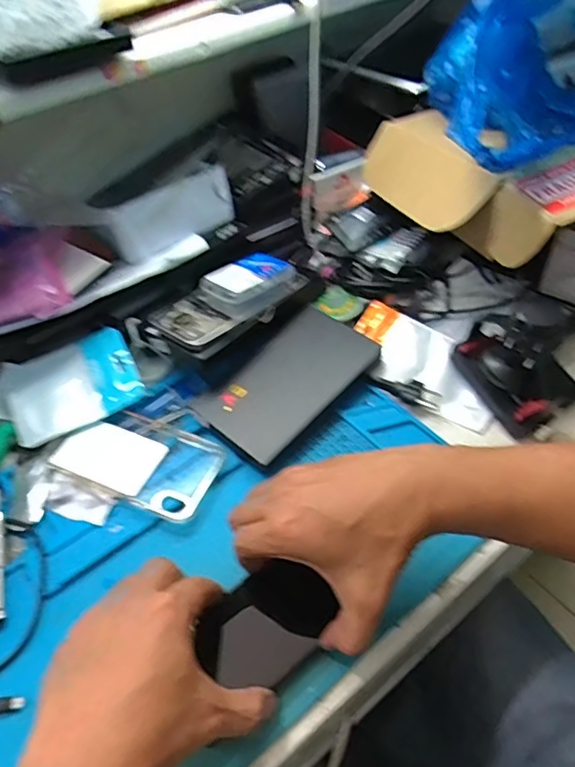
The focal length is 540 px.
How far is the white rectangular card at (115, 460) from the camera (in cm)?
48.6
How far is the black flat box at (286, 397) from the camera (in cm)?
52.5
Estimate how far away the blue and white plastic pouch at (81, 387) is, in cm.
51.8
